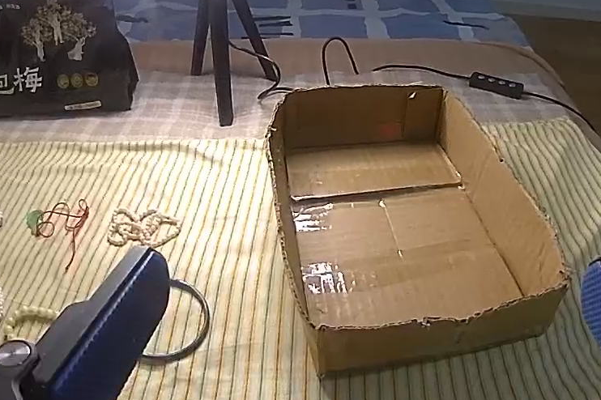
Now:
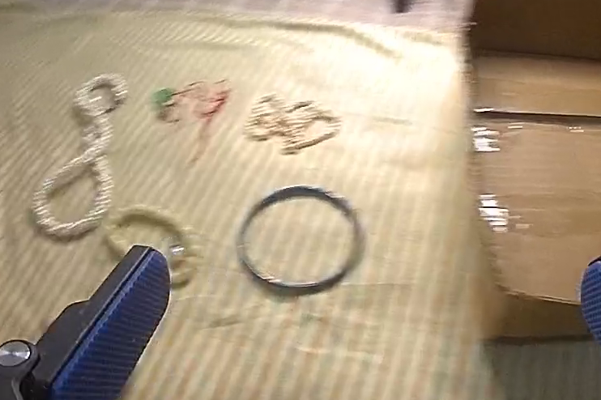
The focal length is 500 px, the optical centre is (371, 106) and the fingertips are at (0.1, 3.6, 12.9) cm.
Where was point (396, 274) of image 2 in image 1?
[240, 337]
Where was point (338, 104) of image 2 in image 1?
[178, 209]
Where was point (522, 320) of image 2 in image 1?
[354, 355]
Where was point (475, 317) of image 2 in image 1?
[309, 361]
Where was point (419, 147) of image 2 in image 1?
[246, 236]
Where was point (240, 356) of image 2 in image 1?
out of view
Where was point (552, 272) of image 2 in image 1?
[372, 318]
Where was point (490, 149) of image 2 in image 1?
[308, 229]
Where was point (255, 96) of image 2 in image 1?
[111, 210]
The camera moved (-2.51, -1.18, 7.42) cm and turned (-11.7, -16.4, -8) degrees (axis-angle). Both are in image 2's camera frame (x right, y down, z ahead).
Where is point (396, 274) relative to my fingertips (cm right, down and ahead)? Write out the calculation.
Same point in image 1: (240, 337)
Lens distortion: too large to triangulate
Estimated depth ≈ 26.7 cm
Right of the camera ≈ 1.4 cm
Down from the camera ≈ 9.4 cm
Offset = (right, down, depth) − fingertips = (1.4, 9.4, 26.7) − (0.1, 3.6, 12.9) = (1.3, 5.8, 13.8) cm
Between the fingers? no
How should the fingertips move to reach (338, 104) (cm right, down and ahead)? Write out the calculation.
Same point in image 1: (178, 209)
Lens distortion: too large to triangulate
Estimated depth ≈ 36.9 cm
Right of the camera = (x − centre x) × depth / focal length = (338 − 371) × 36.9 / 500 = -2.4 cm
Down from the camera = (y − centre y) × depth / focal length = (104 − 106) × 36.9 / 500 = -0.1 cm
Offset = (right, down, depth) − fingertips = (-2.4, -0.1, 36.9) − (0.1, 3.6, 12.9) = (-2.5, -3.7, 24.0) cm
Between the fingers? no
